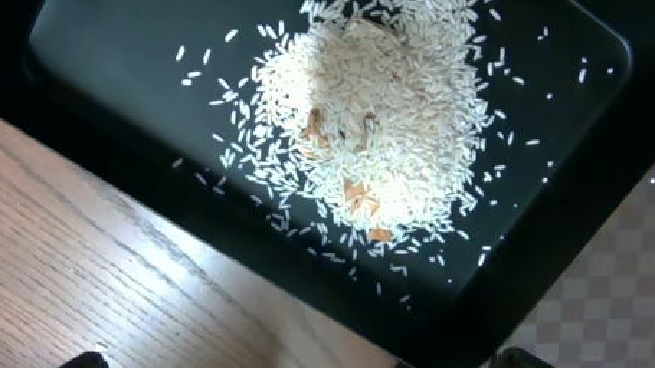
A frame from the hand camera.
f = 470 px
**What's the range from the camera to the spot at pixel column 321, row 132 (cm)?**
around 22.4 cm

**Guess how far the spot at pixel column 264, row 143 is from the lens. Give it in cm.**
around 22.7 cm

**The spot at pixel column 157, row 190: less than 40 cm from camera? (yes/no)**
yes

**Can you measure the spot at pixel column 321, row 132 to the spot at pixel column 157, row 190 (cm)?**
around 8.1 cm

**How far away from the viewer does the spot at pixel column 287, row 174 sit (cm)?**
around 23.0 cm

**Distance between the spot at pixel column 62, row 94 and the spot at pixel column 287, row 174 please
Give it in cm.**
around 11.5 cm

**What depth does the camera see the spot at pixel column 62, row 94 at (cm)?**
around 21.9 cm

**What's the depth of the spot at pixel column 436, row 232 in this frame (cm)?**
around 24.0 cm

